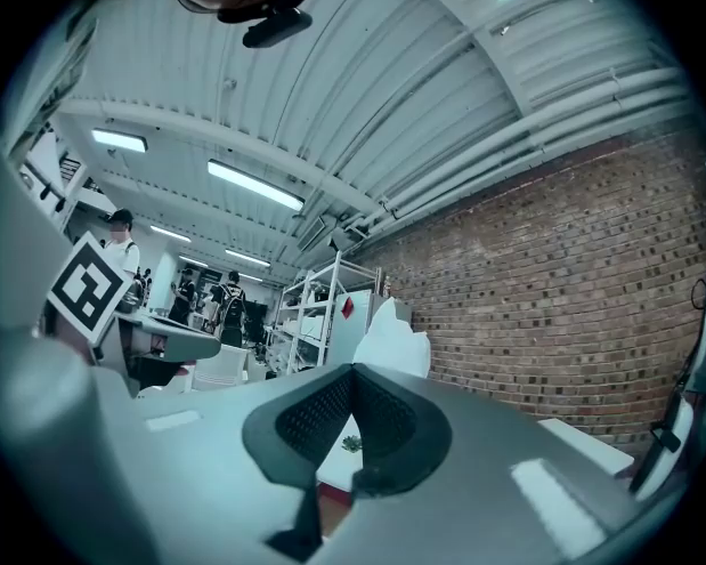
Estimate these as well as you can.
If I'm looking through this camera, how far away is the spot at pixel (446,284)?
1316 millimetres

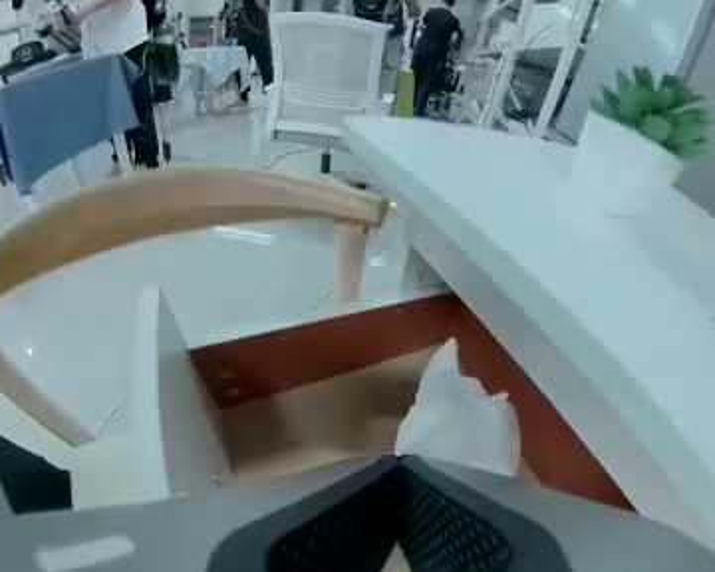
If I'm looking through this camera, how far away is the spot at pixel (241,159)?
1979 millimetres

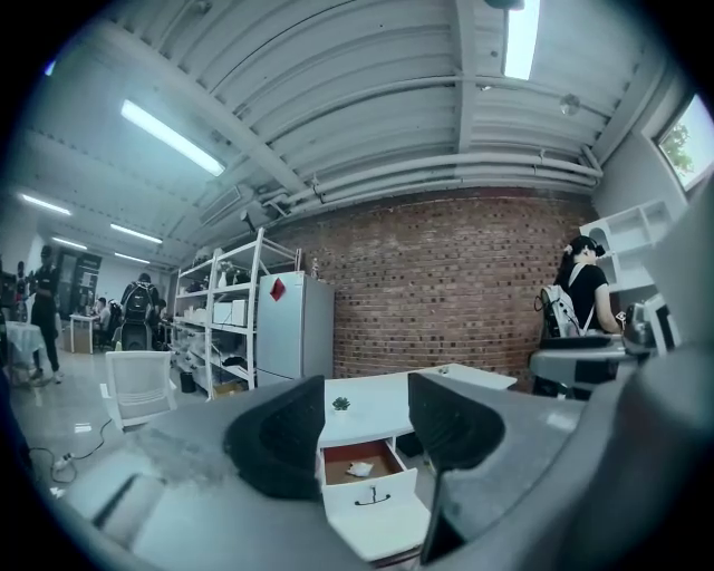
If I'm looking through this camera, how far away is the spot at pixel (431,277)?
1439 millimetres

